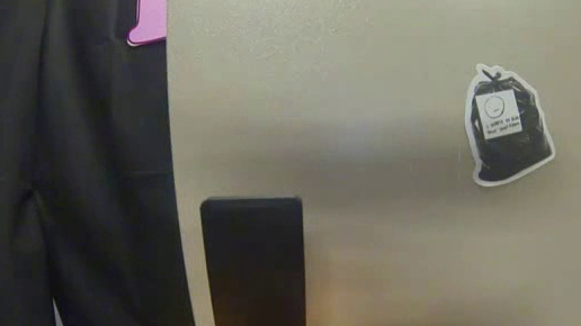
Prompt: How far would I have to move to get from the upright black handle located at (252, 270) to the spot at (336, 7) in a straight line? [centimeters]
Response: 12.8

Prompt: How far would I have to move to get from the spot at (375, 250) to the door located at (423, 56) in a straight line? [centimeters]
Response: 9.7

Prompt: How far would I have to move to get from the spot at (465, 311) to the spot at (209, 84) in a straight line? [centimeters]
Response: 16.9

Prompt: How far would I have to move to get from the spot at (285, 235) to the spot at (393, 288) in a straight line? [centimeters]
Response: 6.9

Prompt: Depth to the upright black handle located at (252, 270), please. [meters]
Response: 0.113

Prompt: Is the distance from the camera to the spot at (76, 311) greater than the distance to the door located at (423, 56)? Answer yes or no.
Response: Yes

